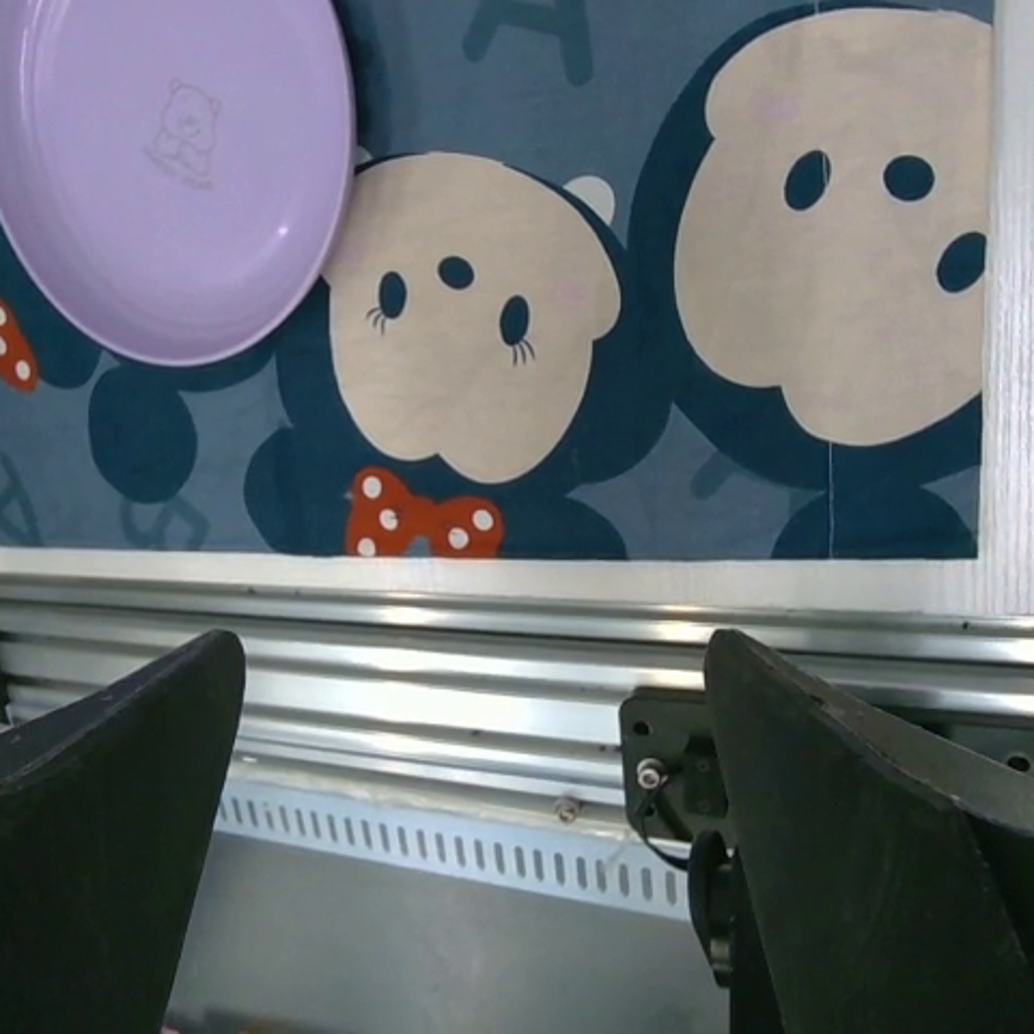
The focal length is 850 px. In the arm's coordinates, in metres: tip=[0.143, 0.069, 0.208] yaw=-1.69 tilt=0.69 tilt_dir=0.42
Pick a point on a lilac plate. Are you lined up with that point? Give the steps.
Lilac plate: pixel (164, 141)
Spot straight below the gripper: (678, 438)
Gap right in the image ~ -0.234 m
Gap up in the image ~ 0.115 m
Image right, in the arm's axes = (cos(yaw), sin(yaw)) = (cos(-1.69), sin(-1.69)) = (-0.119, -0.993)
Image up, in the arm's axes = (-sin(yaw), cos(yaw)) = (0.993, -0.119)
Move = gap right * image right + gap up * image up = -0.234 * (-0.119, -0.993) + 0.115 * (0.993, -0.119) = (0.142, 0.219) m
New position = tip + move = (0.143, 0.069) + (0.142, 0.219) = (0.285, 0.288) m
Distance to move = sqrt(0.142**2 + 0.219**2) = 0.261 m
Lined up (within 0.02 m)? 0.261 >= 0.02, so no
